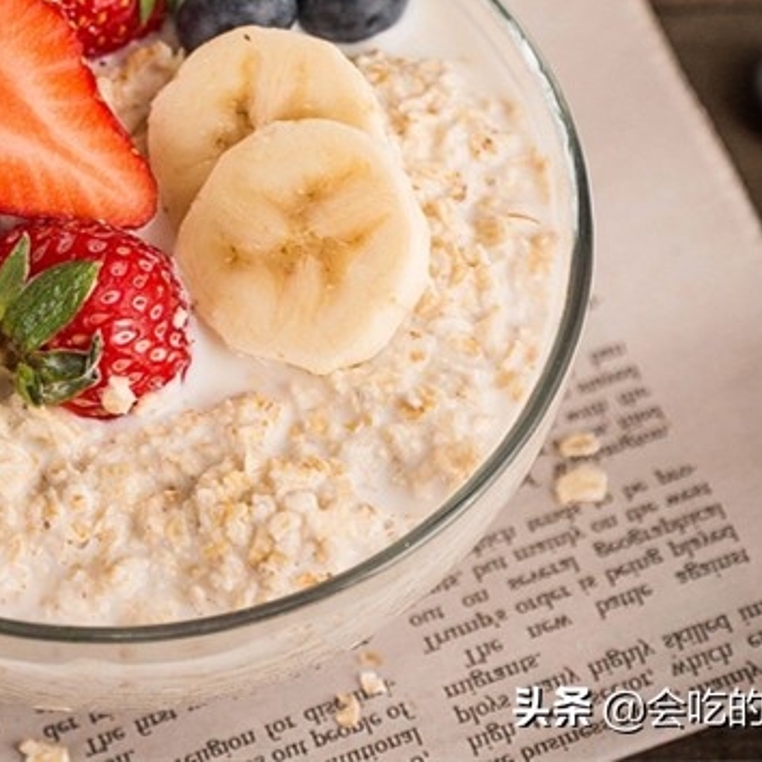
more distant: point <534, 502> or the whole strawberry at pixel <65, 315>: point <534, 502>
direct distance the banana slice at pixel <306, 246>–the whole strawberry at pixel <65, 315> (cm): 4
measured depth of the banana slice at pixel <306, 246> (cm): 35
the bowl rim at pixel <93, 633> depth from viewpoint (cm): 33
